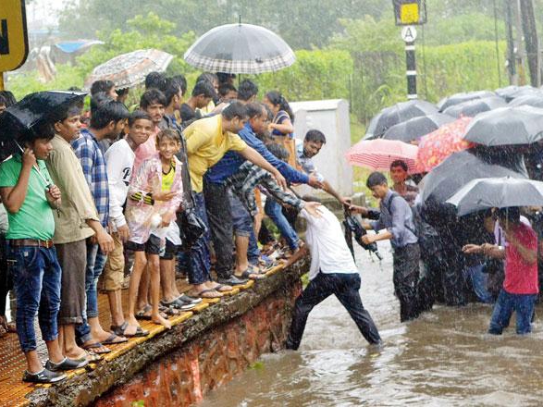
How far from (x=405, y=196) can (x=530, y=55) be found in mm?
17419

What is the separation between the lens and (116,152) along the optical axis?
713cm

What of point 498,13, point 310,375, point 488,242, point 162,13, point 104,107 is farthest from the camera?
point 498,13

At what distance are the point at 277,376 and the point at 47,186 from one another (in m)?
3.81

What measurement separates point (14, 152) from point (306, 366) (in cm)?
449

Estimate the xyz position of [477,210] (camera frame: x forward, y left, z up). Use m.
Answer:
(9.58, -1.81, -0.06)

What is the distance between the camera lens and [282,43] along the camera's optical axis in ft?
40.1

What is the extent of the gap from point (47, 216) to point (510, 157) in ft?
20.2

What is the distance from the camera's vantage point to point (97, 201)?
6664 mm

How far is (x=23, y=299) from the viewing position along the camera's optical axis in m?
5.88

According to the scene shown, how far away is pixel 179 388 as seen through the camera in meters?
7.87

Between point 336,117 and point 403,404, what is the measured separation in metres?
9.78

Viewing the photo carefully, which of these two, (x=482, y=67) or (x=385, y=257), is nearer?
(x=385, y=257)

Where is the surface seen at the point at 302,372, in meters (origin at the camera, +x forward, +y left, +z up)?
(9.44, -0.26, -1.46)

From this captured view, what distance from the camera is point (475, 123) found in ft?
36.5

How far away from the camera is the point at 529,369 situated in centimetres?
919

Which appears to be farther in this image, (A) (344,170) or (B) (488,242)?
(A) (344,170)

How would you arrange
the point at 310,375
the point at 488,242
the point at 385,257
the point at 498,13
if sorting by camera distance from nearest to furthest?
the point at 310,375
the point at 488,242
the point at 385,257
the point at 498,13

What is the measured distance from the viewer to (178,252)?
9.73 meters

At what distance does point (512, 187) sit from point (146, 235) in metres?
3.70

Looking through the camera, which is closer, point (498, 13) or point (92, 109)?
point (92, 109)

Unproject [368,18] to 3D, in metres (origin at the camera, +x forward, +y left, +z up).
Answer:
(34.80, -3.10, 5.92)

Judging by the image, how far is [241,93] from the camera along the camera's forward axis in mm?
10915
